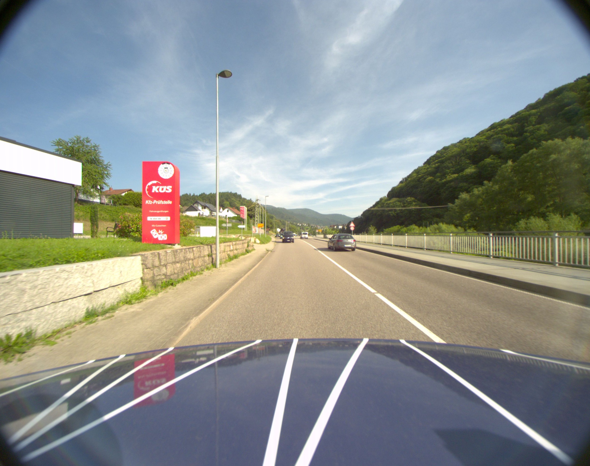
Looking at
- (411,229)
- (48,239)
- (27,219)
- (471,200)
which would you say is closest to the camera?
(27,219)

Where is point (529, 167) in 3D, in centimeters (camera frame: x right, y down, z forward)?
(6753, -1954, 6008)

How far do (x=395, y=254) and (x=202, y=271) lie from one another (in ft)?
36.3

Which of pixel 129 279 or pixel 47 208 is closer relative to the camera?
pixel 129 279

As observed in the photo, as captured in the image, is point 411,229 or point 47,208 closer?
point 47,208

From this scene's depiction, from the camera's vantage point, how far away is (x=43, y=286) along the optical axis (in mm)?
2976

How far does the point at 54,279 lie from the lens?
3.21 meters

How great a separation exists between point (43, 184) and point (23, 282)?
724cm

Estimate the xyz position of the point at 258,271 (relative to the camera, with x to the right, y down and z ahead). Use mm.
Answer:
(-1659, 1621, 9239)

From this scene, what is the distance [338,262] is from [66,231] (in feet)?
39.0

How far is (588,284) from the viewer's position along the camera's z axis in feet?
17.5

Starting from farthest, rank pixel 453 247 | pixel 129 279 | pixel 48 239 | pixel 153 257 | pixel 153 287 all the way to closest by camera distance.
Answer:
pixel 453 247 > pixel 48 239 > pixel 153 257 > pixel 153 287 > pixel 129 279

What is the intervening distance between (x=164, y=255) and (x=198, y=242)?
14.3 ft

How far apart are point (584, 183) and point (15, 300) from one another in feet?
284

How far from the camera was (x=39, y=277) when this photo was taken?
10.7 feet

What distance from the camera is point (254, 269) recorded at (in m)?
9.36

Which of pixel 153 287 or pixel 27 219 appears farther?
pixel 27 219

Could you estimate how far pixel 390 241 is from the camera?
19233 mm

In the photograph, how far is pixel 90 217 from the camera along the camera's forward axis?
954 cm

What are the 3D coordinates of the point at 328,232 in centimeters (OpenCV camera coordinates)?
(874, -64, 5600)

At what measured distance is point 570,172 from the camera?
51.5 metres

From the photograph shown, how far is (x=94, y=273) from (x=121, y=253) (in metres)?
1.99

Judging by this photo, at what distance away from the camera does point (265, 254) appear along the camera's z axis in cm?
1587
